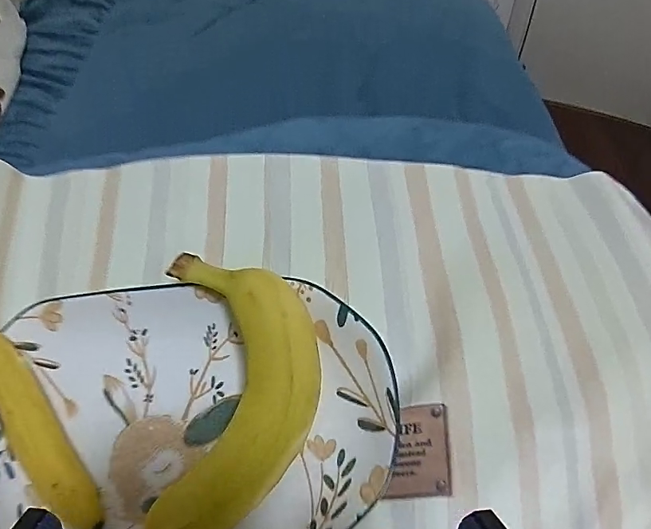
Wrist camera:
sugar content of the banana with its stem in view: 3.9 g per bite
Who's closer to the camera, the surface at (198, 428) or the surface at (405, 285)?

the surface at (198, 428)

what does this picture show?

it shows two bananas on a decorated white plate, sitting on a striped cloth with blue fabric behind it.

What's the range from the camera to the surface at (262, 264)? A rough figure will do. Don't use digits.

thirty-two centimetres

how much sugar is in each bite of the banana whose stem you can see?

3.9 g

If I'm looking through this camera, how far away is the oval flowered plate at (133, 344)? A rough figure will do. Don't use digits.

twenty-eight centimetres

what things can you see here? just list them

two bananas, a patterned plate, striped cloth, blue fabric, a small brown label

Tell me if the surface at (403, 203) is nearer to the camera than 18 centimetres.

no

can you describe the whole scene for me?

two yellow bananas are on a white plate decorated with plants and an animal face. the plate sits on a pale striped cloth with a small brown label on it. behind that there's some blue fabric, with a bit of dark floor off to the right.

